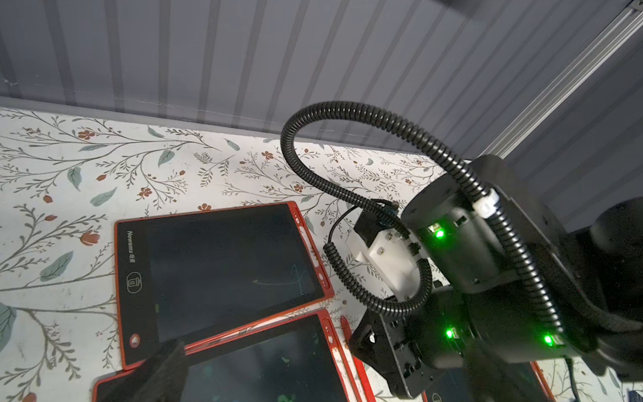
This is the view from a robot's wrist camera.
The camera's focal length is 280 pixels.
Estimate the real-world distance between the spot at 551,40 and the spot at 15,220. Use centimeters. Answer: 87.8 centimetres
Estimate the real-world distance between the spot at 80,391 and the spot at 322,98. Use centimeters. Answer: 46.9 centimetres
Estimate the real-world distance between the spot at 245,60 and the spot at 75,321. Use centimeters. Answer: 35.9 centimetres
farther from camera: the spot at 214,240 than the spot at 80,391? Write 1 for yes and 0 for no. Answer: 1
Who's closer to the camera, the spot at 15,220 or the spot at 322,98? Answer: the spot at 15,220
Find the distance between the spot at 551,40 and the camera. Use centimeters. Answer: 56.6 centimetres
Is the spot at 75,321 or the spot at 245,60 the nearer one? Answer: the spot at 75,321
